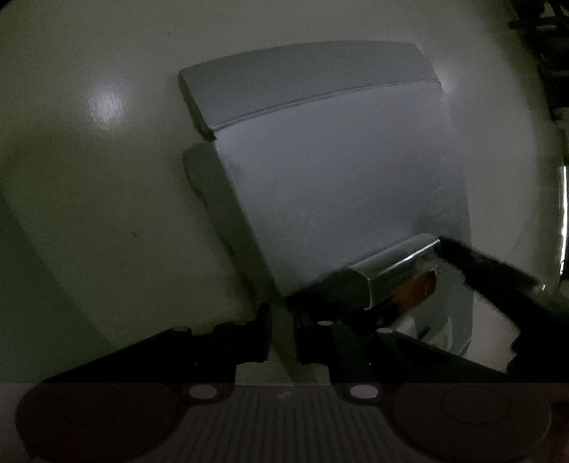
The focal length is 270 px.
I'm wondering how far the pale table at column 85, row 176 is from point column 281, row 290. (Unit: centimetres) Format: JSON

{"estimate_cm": 12}

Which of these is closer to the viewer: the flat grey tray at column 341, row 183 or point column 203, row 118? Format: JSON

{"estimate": "point column 203, row 118"}

